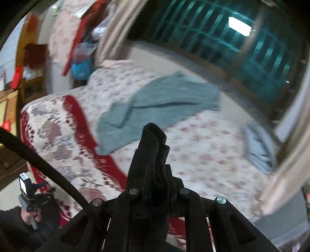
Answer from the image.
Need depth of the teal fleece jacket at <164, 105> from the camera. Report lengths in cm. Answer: 64.2
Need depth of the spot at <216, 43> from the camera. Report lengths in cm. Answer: 62.8
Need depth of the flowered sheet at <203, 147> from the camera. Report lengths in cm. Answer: 61.4
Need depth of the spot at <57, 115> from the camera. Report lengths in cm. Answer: 58.7
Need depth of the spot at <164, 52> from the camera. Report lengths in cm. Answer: 82.7
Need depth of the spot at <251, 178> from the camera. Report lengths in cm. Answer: 50.9
